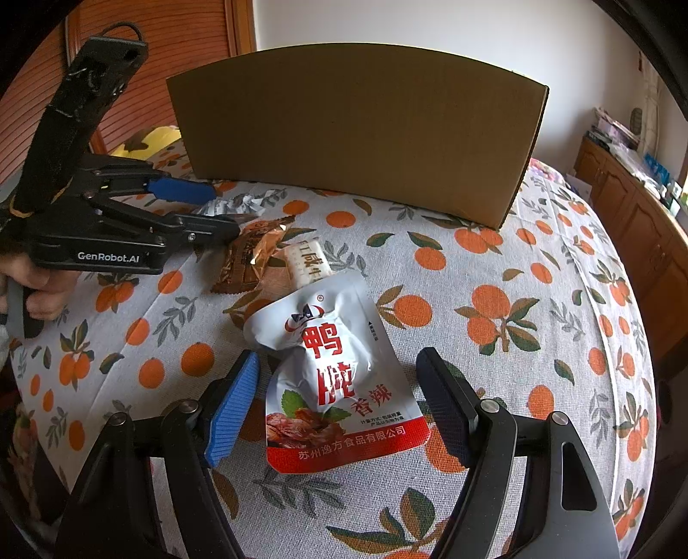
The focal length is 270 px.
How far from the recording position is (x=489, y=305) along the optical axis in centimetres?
13.9

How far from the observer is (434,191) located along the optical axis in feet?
0.58

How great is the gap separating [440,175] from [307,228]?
4.03 inches

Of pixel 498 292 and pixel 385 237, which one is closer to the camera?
pixel 498 292

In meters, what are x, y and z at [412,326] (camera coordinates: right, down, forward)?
(0.039, 0.022, 0.132)

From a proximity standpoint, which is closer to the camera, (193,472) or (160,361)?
(193,472)

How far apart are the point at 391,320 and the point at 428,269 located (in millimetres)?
45

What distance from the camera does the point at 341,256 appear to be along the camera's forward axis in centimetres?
16.4

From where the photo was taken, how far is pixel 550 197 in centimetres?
22.5

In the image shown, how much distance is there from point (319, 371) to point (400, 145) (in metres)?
0.15

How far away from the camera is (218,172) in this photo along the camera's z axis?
22.9cm

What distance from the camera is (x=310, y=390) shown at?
0.10 metres

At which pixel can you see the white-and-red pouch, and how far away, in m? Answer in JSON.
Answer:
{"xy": [336, 379], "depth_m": 0.104}

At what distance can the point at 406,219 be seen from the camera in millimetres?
188

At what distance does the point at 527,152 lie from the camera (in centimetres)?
12.4

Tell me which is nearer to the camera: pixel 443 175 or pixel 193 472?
pixel 193 472

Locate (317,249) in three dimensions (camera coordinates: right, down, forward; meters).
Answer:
(-0.011, -0.020, 0.149)

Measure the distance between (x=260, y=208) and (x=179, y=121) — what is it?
5.29 inches
